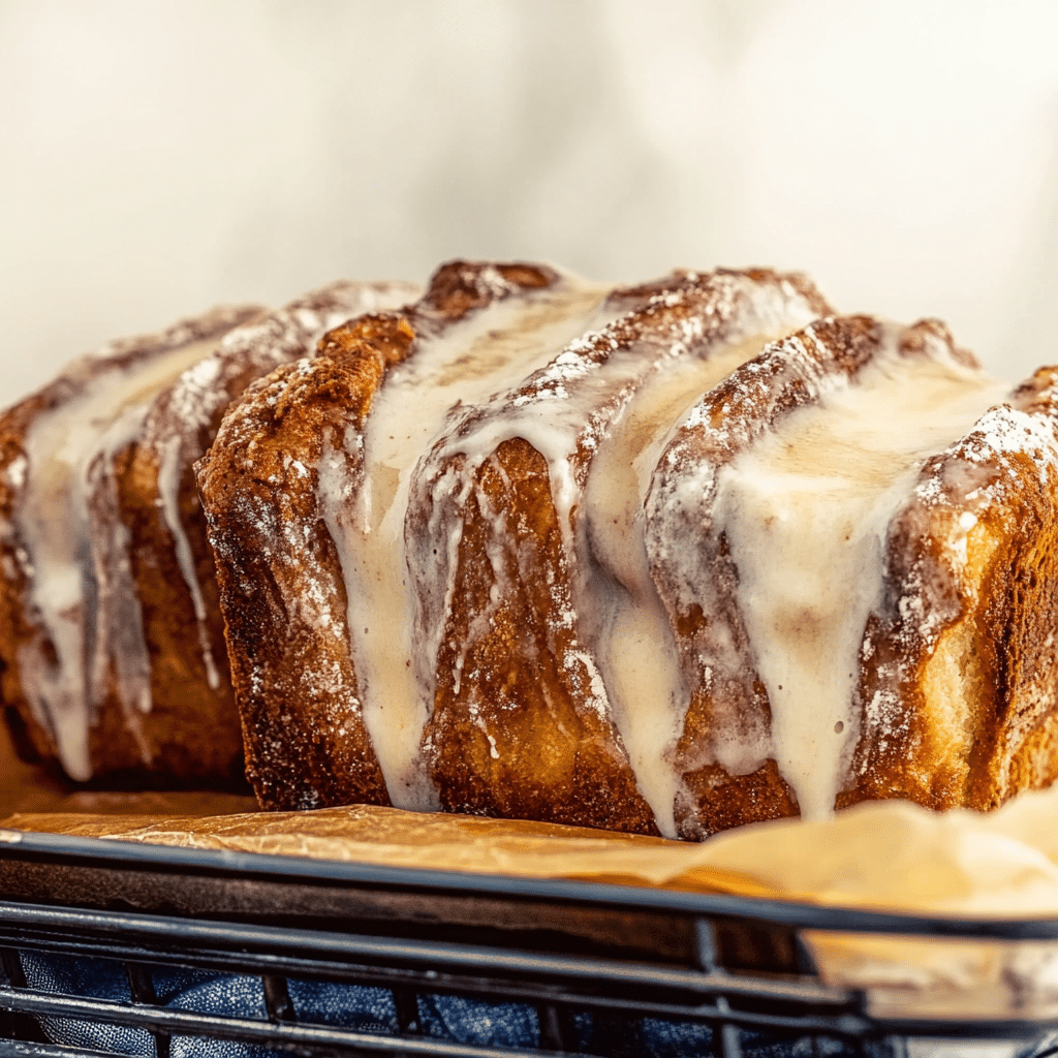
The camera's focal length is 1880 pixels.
Jaw opening for the cinnamon bread loaf at (x=470, y=541)? I need it in cm. Round it.
10 centimetres.
camera to the cinnamon bread loaf at (x=470, y=541) distance pls
I need it in cm. Round it.
33 centimetres.
